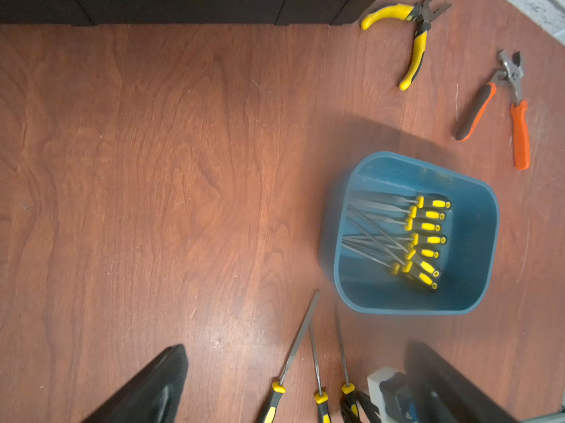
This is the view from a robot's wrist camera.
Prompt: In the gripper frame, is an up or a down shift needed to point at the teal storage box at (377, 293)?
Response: down

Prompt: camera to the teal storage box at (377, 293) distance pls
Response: 30.2cm

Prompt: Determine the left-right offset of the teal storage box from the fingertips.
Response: 10.1cm to the right

